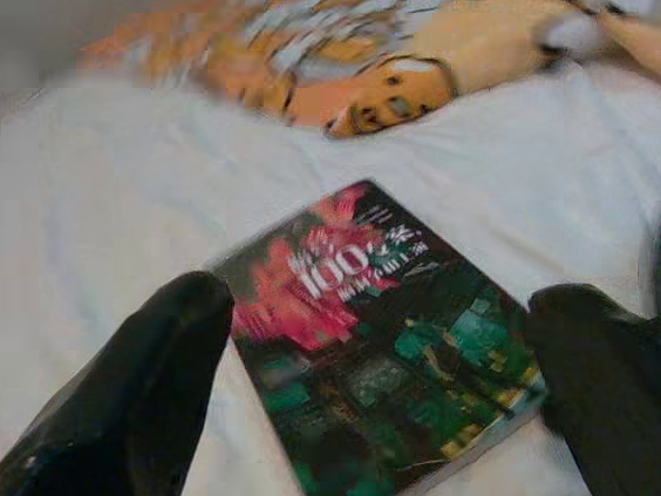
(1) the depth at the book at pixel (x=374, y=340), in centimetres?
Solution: 25.8cm
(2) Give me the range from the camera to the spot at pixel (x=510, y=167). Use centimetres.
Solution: 35.5cm
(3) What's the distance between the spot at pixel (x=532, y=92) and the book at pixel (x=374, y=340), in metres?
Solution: 0.293m
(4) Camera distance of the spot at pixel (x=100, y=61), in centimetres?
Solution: 96.4cm
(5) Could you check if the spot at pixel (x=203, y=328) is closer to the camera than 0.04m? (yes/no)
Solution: no
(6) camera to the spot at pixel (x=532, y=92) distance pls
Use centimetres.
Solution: 41.5cm
